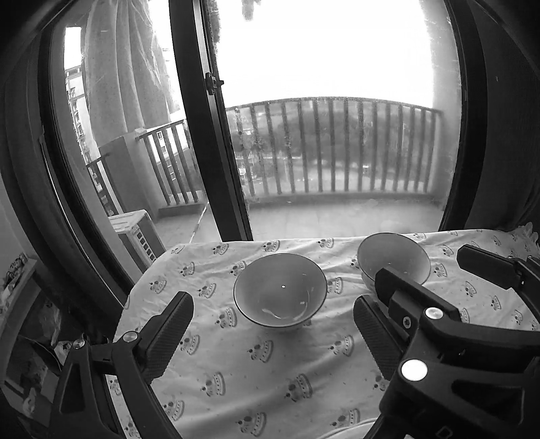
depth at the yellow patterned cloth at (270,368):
23.7 cm
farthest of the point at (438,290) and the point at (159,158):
the point at (159,158)
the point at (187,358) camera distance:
25.4 cm
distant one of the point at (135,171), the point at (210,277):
the point at (135,171)
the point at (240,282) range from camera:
28.4 cm
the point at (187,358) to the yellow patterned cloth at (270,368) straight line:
12.6 cm
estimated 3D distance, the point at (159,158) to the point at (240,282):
223.9 cm
